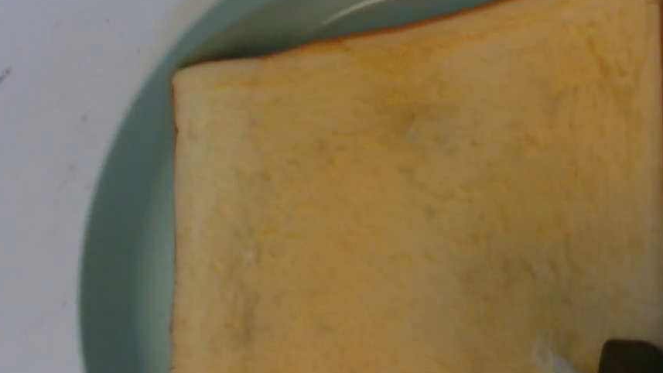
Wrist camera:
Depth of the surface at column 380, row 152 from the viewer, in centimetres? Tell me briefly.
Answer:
From the viewpoint of this photo, the surface at column 380, row 152 is 14.3 cm away.
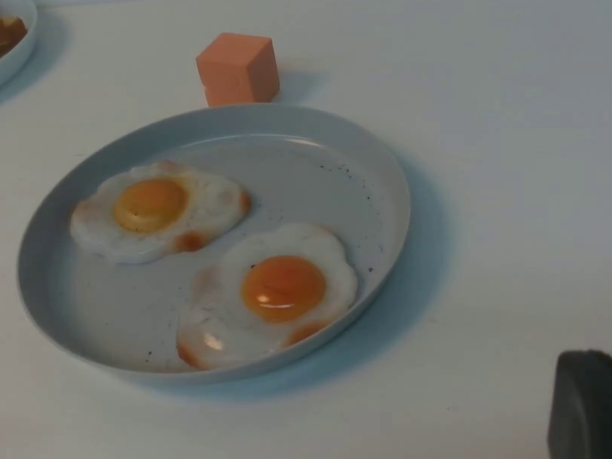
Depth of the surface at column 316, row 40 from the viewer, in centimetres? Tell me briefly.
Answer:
From the viewpoint of this photo, the surface at column 316, row 40 is 48.3 cm away.
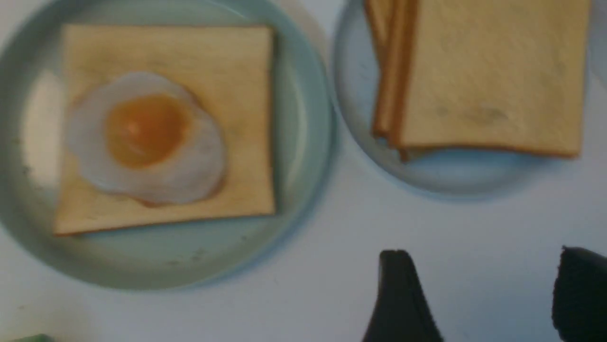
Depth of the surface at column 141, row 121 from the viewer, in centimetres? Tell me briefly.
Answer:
From the viewpoint of this photo, the surface at column 141, row 121 is 23.5 cm away.
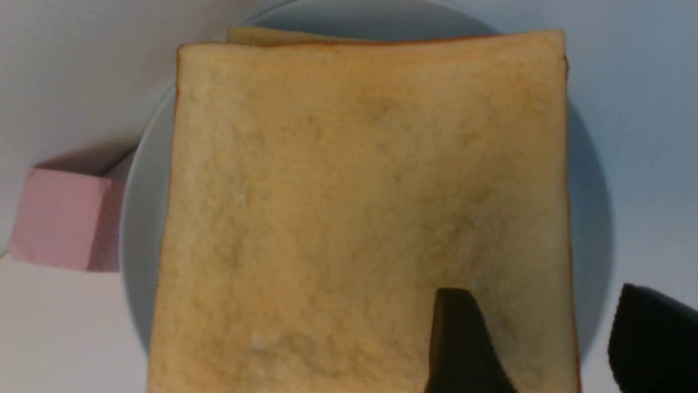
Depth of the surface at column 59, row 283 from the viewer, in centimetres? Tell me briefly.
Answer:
From the viewpoint of this photo, the surface at column 59, row 283 is 21.9 cm away.
